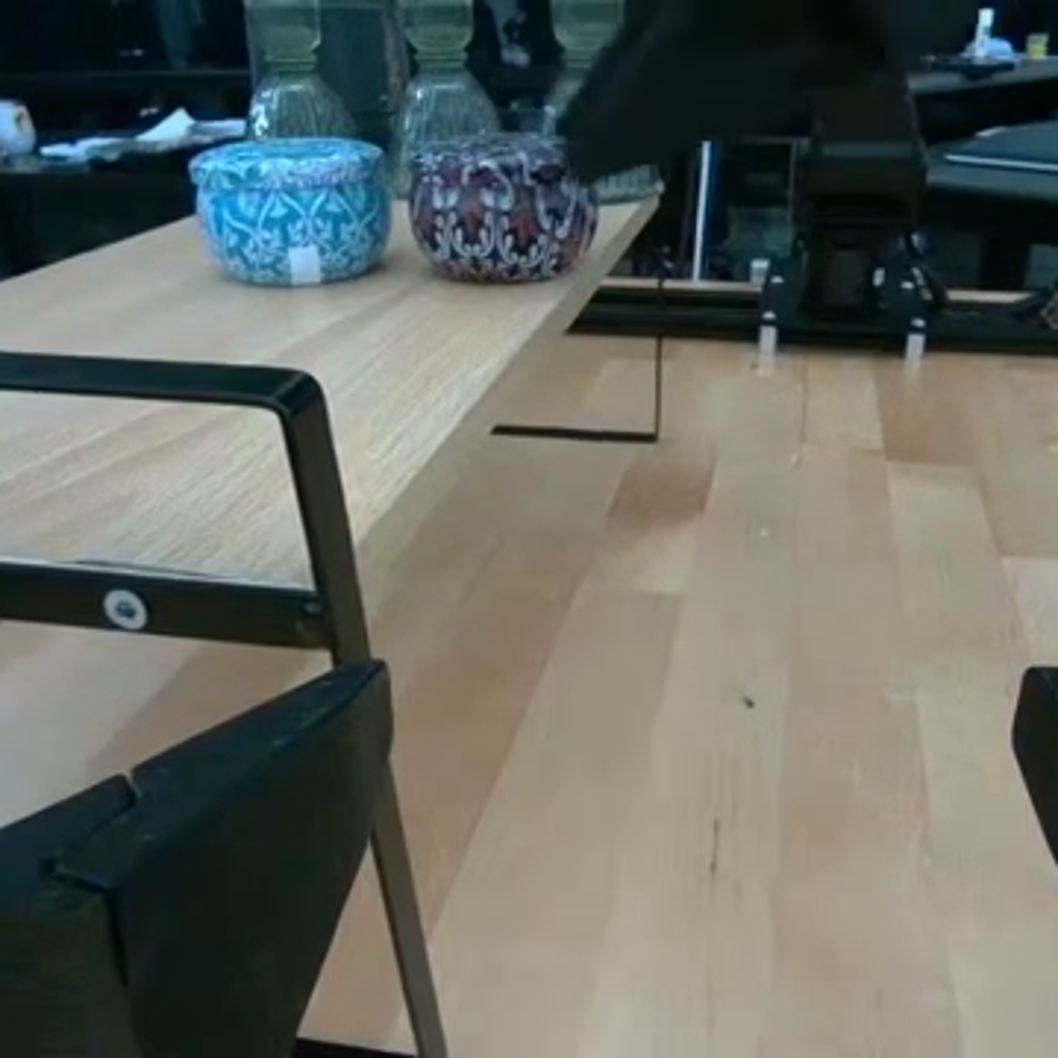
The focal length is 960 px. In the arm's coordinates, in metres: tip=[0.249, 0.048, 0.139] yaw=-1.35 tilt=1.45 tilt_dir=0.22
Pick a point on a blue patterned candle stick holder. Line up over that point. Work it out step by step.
Blue patterned candle stick holder: at (292, 192)
Spot straight below the gripper: below the image
Offset right in the image: about -0.117 m
Offset up in the image: about 0.249 m
Image right, in the arm's axes = (cos(yaw), sin(yaw)) = (cos(-1.35), sin(-1.35)) = (0.219, -0.976)
Image up, in the arm's axes = (-sin(yaw), cos(yaw)) = (0.976, 0.219)
Move = offset right * image right + offset up * image up = -0.117 * (0.219, -0.976) + 0.249 * (0.976, 0.219) = (0.217, 0.169) m
New position = tip + move = (0.249, 0.048) + (0.217, 0.169) = (0.466, 0.217) m
Distance to move = sqrt(0.217^2 + 0.169^2) = 0.275 m
Already lined up (within 0.02 m)? 0.275 >= 0.02, so no
